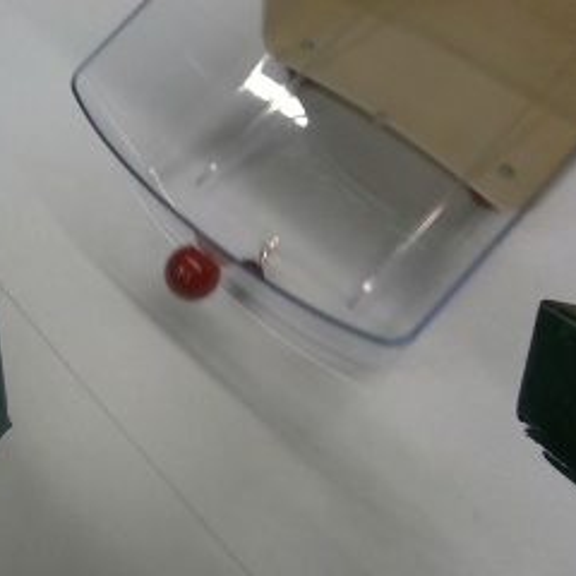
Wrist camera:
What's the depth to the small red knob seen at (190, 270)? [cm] about 15 centimetres
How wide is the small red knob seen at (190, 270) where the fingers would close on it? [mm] about 16 millimetres
